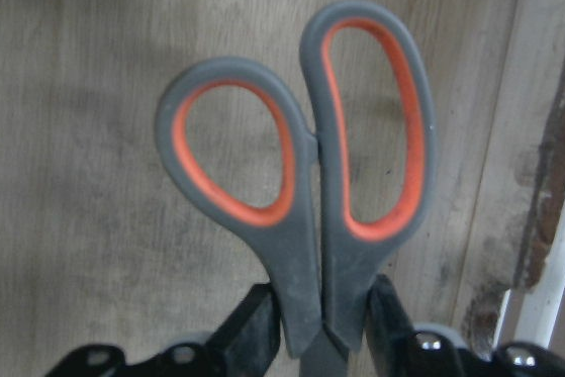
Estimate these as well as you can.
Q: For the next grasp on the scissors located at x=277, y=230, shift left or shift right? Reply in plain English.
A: For the scissors located at x=277, y=230, it's left.
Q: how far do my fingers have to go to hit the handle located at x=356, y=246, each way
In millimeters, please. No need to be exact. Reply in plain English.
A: 10 mm to the right, 29 mm up and 23 mm back, relative to the hand.
